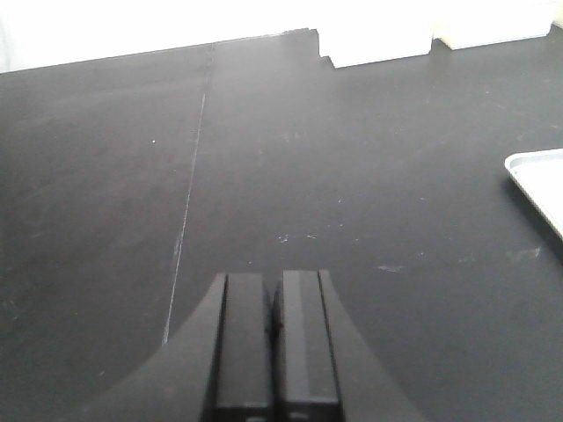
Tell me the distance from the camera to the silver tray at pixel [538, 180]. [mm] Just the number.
342

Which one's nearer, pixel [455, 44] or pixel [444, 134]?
pixel [444, 134]

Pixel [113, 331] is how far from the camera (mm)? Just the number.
284

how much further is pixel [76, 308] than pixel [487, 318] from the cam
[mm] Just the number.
47

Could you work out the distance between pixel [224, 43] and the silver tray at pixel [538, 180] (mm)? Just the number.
557

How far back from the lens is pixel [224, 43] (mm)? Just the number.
746

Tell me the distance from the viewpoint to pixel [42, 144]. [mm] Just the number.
518

